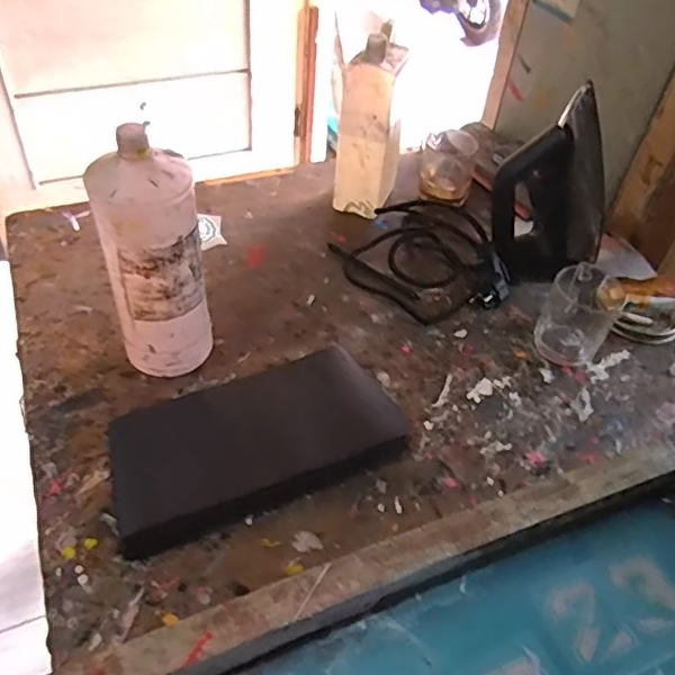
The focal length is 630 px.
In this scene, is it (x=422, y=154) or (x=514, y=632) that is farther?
(x=422, y=154)

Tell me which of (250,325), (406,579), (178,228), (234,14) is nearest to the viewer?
(406,579)

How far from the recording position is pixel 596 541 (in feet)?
1.68

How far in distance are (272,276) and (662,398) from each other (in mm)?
425

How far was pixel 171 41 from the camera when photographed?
1396 mm

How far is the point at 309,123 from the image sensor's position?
1.71m

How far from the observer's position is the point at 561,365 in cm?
65.0

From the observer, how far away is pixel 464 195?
32.23 inches

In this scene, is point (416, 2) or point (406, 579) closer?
point (406, 579)

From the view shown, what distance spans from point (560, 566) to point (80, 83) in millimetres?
1371

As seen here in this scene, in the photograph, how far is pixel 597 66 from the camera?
29.69 inches

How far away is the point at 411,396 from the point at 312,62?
123.2 centimetres

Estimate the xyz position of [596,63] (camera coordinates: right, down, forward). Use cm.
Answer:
(30.9, -32.7, 75.5)

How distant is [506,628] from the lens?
18.32 inches

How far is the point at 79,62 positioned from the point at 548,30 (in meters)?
1.00

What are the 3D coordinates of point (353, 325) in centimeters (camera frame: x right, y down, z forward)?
(1.7, -1.2, 66.9)

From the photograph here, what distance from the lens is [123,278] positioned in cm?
52.0

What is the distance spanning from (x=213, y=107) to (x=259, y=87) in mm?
123

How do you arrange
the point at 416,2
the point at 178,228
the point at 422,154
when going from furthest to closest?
1. the point at 416,2
2. the point at 422,154
3. the point at 178,228

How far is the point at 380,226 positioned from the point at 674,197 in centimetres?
34.7

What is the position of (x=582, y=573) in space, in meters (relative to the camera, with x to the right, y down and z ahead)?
(0.192, 0.185, 0.496)

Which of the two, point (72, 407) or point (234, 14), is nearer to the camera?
point (72, 407)

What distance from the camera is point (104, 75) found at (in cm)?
139.3
